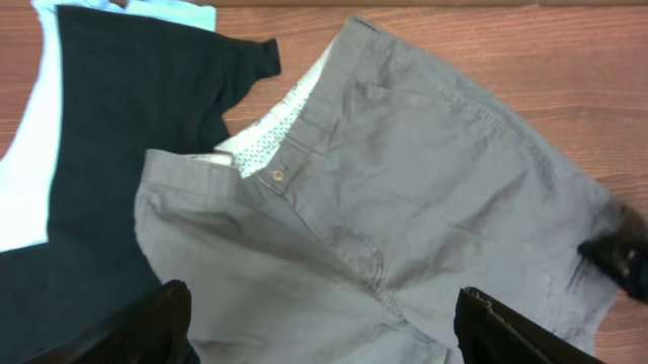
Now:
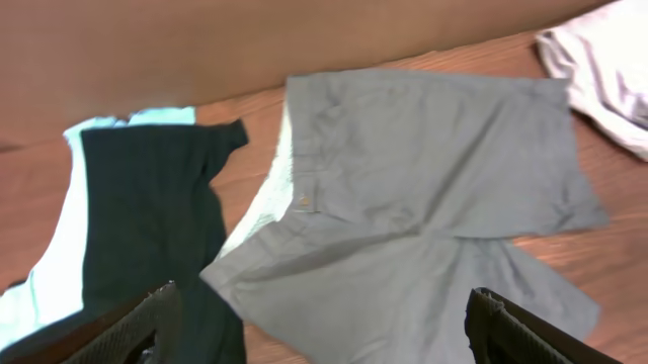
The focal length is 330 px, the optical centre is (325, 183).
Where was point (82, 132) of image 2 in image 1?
[58, 8]
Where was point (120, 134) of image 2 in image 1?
[114, 24]
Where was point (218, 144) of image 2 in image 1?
[242, 67]
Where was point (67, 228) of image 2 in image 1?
[32, 134]
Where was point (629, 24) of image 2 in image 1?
out of view
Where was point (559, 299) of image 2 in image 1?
[594, 341]
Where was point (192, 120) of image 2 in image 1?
[212, 26]
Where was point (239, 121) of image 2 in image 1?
[273, 43]
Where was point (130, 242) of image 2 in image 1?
[113, 171]
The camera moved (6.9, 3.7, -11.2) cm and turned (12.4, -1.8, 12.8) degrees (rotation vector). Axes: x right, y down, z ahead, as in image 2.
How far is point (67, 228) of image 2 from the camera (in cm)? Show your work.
Match in image 1: (32, 134)
Lens distortion: small
Without the rotation = (32, 134) rotated by (-12.4, 1.8, -12.8) degrees = (51, 270)
Shift in y = 270 - 228 = 42 px
Pixels from centre = 270 - 183 = 87 px
Depth = (focal length * move down - pixels from centre * move ahead) / shift = (330 * 3.7 - 87 * (-11.2)) / 42 = (1221 - (-974.4)) / 42 = 2195.4 / 42 = 52.3 cm
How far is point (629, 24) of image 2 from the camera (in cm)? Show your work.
Match in image 1: out of view, so can't triangulate
Depth by eye ≈ 57.3 cm
